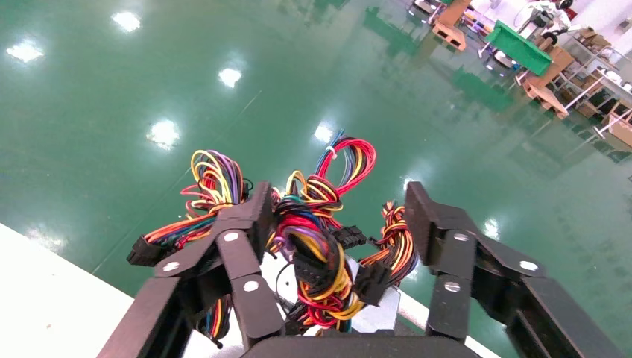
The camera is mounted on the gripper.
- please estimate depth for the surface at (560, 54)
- The depth is 2721 mm.
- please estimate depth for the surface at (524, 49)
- The depth is 2711 mm.
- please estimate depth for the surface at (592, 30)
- The depth is 2847 mm.
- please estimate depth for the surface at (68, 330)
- The depth is 415 mm.
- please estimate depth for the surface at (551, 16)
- The depth is 2683 mm.
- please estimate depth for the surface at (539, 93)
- The depth is 2777 mm.
